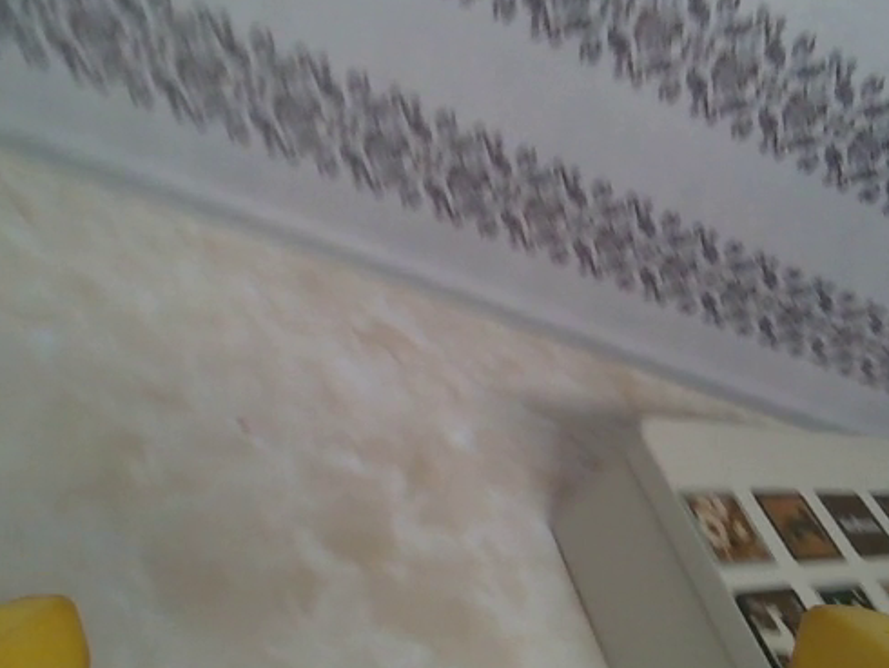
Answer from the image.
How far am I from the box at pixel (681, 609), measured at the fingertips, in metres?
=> 0.243 meters
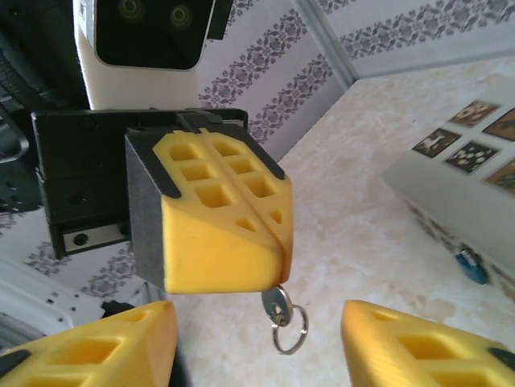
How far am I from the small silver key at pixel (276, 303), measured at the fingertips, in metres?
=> 0.009 meters
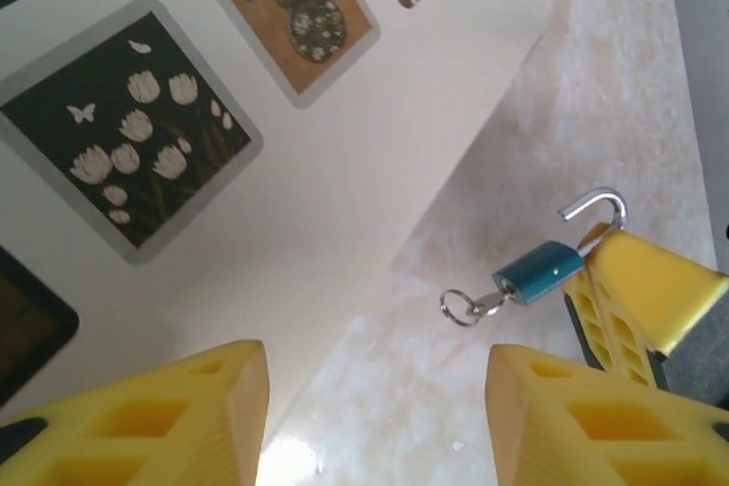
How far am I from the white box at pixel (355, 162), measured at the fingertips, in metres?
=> 0.057 meters
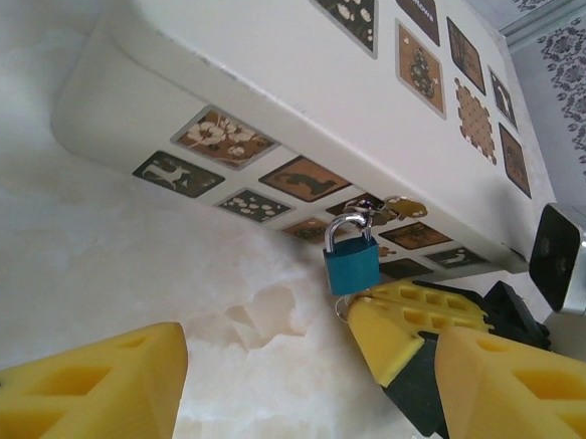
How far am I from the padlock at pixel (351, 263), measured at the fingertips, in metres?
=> 0.086 meters
